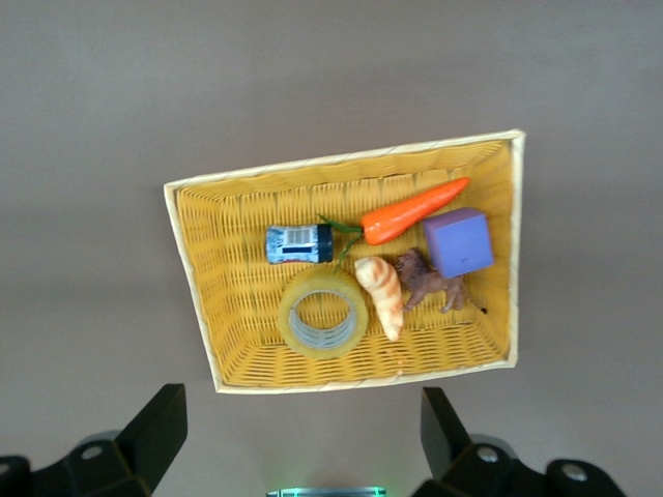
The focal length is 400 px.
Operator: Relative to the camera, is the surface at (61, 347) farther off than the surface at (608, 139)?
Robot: Yes.
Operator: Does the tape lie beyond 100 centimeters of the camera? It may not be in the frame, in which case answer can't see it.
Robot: No.
